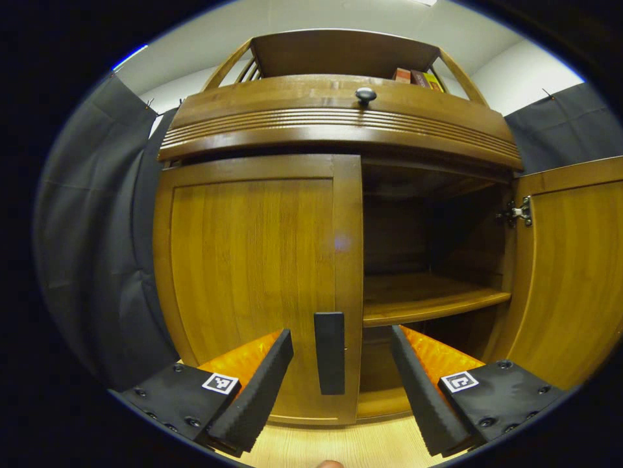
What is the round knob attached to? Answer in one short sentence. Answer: The knob is on the front of the wooden drawer above the cabinet doors.
Work out how much farther the inner shelf at pixel column 424, row 299 lies from the camera than the black handle at pixel column 329, row 352 does. Answer: 74 millimeters.
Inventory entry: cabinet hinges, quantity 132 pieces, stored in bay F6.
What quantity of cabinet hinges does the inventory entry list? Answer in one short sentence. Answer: The entry lists 132 pieces of cabinet hinges.
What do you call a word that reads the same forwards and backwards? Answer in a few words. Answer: A palindrome
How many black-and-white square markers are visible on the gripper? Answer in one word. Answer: Two
distance from camera to the round knob at pixel column 366, row 96? Answer: 195 millimeters.
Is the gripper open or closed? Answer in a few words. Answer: It is open.
